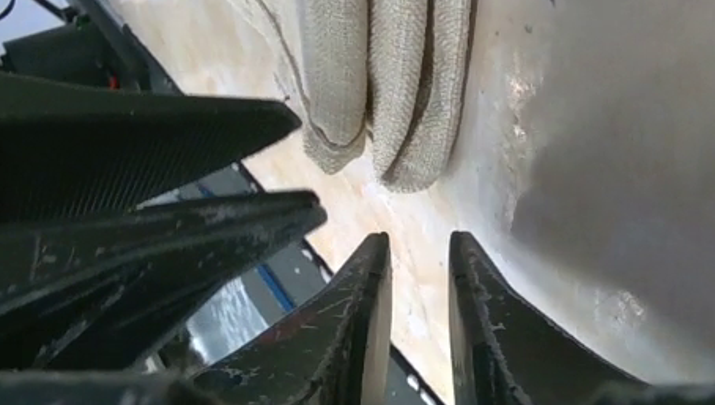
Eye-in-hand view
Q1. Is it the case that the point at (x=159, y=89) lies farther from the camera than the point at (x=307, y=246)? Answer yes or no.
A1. yes

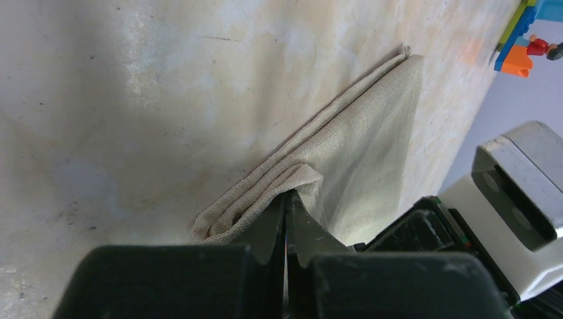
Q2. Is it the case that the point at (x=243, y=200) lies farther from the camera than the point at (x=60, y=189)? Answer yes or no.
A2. yes

